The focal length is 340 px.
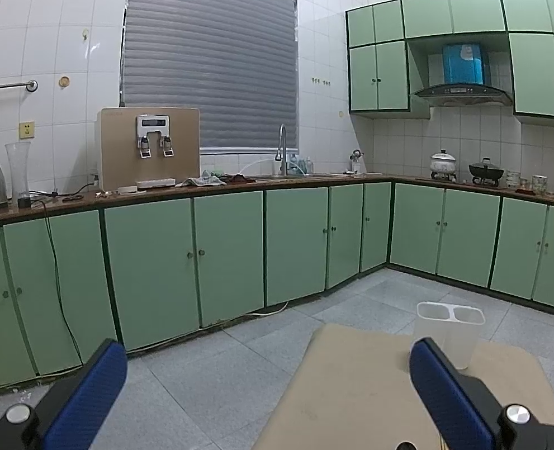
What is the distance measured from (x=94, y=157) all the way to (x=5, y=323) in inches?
39.92

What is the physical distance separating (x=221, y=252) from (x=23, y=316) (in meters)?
1.01

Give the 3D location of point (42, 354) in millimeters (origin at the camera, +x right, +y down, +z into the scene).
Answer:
(-1010, 543, 1151)

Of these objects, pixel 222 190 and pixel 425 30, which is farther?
pixel 425 30

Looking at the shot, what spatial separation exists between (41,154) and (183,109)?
809 millimetres

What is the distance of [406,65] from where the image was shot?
254.5cm

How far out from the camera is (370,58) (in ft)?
9.15

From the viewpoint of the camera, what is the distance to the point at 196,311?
1.68 metres

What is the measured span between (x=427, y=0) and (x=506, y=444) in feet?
10.36

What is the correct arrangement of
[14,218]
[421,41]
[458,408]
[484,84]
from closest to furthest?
[458,408] → [14,218] → [484,84] → [421,41]

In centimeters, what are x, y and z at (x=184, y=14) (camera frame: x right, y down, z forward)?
(-58.9, -138.0, 188.2)

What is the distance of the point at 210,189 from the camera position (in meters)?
1.63

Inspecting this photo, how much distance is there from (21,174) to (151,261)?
77.3cm

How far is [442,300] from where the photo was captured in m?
2.16

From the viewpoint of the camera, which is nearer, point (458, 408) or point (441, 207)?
point (458, 408)

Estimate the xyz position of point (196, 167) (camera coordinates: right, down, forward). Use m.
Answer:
(-0.431, -0.313, 1.806)

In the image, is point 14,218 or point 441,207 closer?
point 14,218

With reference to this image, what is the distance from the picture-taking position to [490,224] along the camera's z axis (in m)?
2.13

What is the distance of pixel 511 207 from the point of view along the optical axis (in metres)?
2.00

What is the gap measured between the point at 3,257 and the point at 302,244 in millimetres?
1620

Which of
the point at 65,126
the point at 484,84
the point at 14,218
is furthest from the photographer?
the point at 484,84

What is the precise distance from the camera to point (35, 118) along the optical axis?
1.43 metres

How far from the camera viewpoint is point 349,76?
9.873ft
